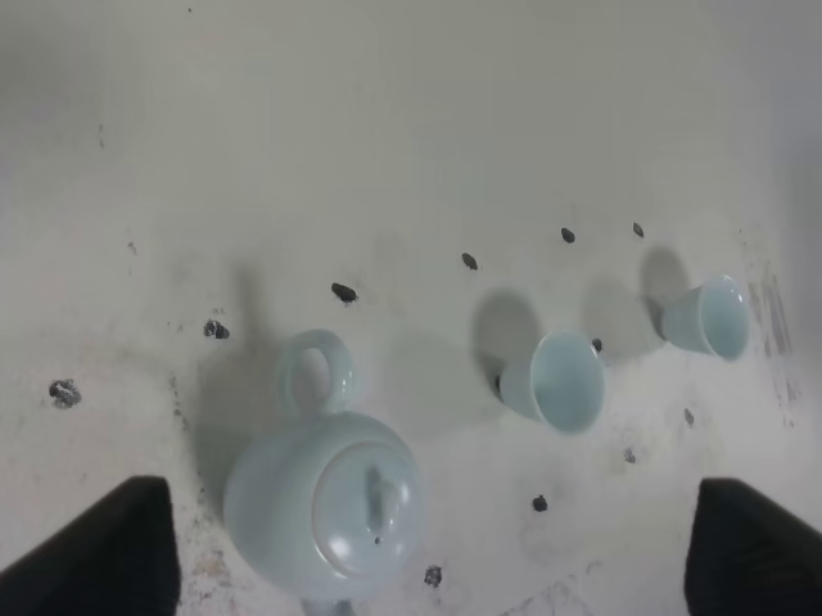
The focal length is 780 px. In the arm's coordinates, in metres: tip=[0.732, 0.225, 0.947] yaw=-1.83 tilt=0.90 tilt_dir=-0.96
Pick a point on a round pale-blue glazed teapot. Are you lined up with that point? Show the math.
Round pale-blue glazed teapot: pixel (321, 507)
Where the gripper would land if lowered straight down: (40, 504)
Gap right in the picture ~ 0.084 m
Gap up in the picture ~ -0.002 m
Picture right, in the arm's axes = (cos(yaw), sin(yaw)) = (cos(-1.83), sin(-1.83)) = (-0.256, -0.967)
Picture up, in the arm's axes = (-sin(yaw), cos(yaw)) = (0.967, -0.256)
Move = gap right * picture right + gap up * picture up = 0.084 * (-0.256, -0.967) + (-0.002) * (0.967, -0.256) = (-0.023, -0.081) m
Target = tip + move = (0.732, 0.225) + (-0.023, -0.081) = (0.709, 0.144) m
Length of the move = sqrt((-0.023)**2 + (-0.081)**2) = 0.084 m
Lined up (within 0.02 m)? 0.084 >= 0.02, so no
